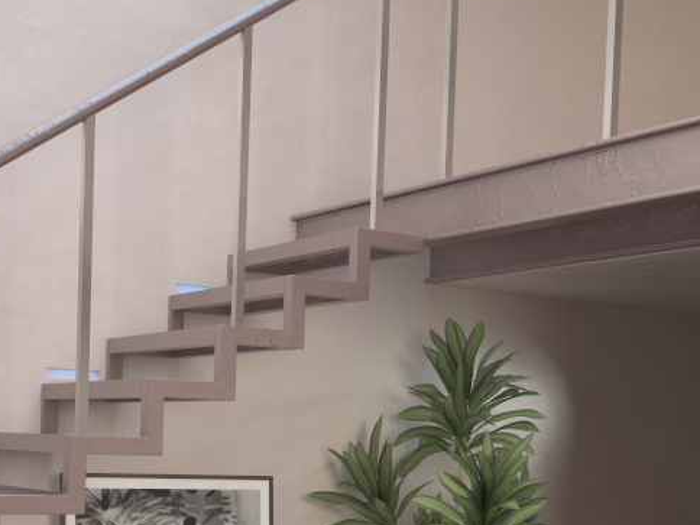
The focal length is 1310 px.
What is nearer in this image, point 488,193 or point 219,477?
point 488,193

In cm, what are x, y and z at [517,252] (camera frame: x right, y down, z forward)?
(67, -3, 539)

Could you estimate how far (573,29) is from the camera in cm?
645

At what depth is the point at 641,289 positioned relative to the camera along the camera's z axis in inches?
229

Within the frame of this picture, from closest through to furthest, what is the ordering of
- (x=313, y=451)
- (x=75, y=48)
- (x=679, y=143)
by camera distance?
(x=679, y=143) < (x=75, y=48) < (x=313, y=451)

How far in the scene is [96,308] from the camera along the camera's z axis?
4.96 metres

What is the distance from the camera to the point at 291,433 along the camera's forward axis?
5387mm

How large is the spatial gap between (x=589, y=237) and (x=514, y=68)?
141 cm

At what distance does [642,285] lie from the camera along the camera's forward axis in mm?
5663

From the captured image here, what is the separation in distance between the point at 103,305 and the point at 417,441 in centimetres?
157

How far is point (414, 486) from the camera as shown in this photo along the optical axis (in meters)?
5.71

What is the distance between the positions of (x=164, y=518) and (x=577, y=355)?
2.34m

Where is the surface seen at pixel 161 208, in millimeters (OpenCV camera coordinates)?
(-728, -198, 5160)

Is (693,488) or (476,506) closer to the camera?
(476,506)

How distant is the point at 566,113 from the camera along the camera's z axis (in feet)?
21.0

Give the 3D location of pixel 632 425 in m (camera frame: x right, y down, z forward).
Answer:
(1.39, 0.81, 6.48)

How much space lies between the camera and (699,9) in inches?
273

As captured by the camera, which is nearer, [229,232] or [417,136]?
[229,232]

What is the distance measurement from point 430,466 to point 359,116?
1.53 metres

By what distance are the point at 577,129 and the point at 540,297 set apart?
825mm

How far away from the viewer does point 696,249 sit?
15.3ft

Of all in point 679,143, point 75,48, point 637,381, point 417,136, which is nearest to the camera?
point 679,143

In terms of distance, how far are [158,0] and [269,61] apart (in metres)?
0.52
